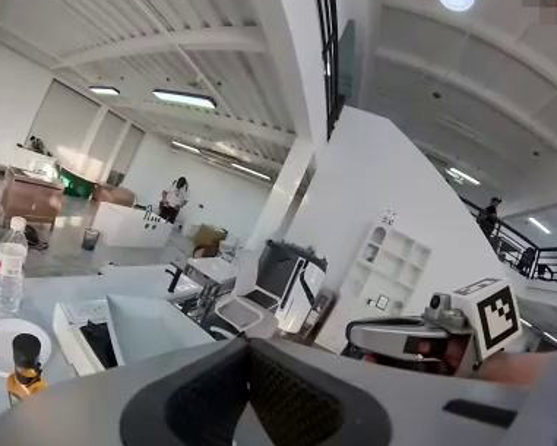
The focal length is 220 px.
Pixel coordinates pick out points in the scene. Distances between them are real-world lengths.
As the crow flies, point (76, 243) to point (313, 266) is 131.5 in.
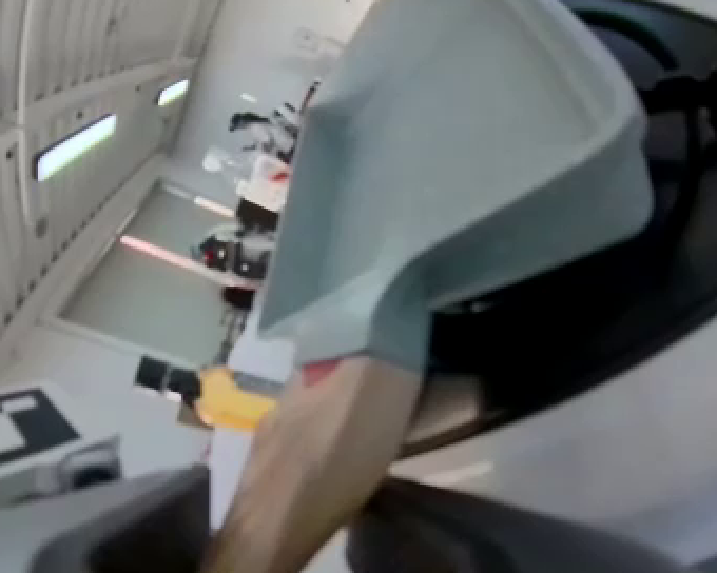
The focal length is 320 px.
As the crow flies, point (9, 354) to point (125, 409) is 49.7 in.
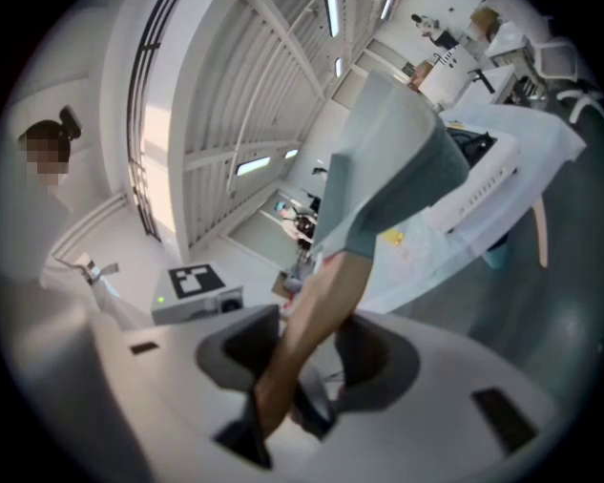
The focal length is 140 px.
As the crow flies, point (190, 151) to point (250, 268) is 99.6 in.
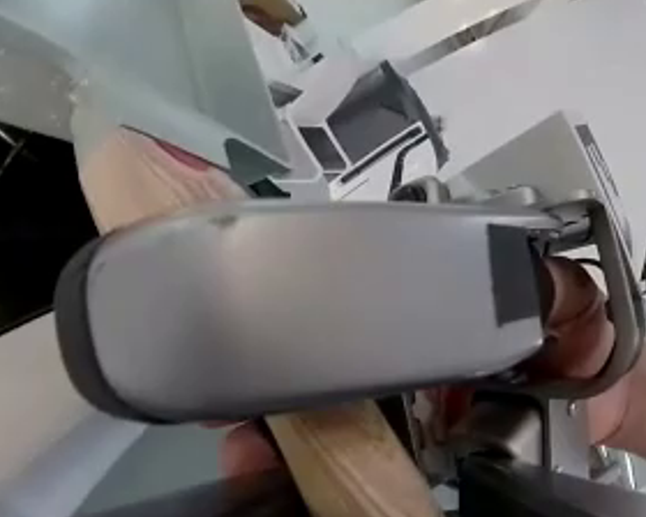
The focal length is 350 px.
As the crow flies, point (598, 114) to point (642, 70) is 28.8 in.
